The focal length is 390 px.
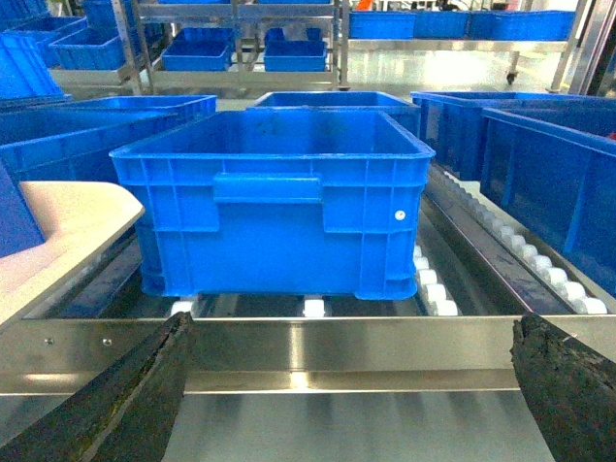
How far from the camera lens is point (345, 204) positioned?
38.7 centimetres

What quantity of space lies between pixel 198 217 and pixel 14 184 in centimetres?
15.5

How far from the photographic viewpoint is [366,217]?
39.3cm

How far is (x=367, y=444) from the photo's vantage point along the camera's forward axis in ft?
2.10

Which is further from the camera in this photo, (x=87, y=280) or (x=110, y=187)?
(x=87, y=280)

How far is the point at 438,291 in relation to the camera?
45.8 centimetres

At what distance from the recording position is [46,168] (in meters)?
0.48

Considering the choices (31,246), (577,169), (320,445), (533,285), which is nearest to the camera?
(31,246)

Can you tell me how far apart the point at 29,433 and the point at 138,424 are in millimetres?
18

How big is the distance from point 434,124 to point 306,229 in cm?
72.2

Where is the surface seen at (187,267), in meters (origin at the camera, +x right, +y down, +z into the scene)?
(-0.130, 0.040, 0.424)

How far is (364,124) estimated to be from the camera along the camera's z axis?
76.6 cm

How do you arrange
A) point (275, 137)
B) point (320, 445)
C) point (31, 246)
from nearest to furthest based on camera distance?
point (31, 246)
point (320, 445)
point (275, 137)

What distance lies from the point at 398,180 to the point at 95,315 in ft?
1.07

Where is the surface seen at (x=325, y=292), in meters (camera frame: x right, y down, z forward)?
(0.020, 0.069, 0.434)

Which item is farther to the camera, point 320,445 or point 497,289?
point 320,445

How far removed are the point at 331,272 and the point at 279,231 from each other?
0.07m

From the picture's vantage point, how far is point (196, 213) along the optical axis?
0.40m

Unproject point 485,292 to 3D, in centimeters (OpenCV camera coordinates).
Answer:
(22.6, 7.9, 48.7)

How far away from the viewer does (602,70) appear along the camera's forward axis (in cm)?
98.8

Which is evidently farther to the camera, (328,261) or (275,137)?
(275,137)

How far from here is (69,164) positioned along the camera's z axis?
51.2cm
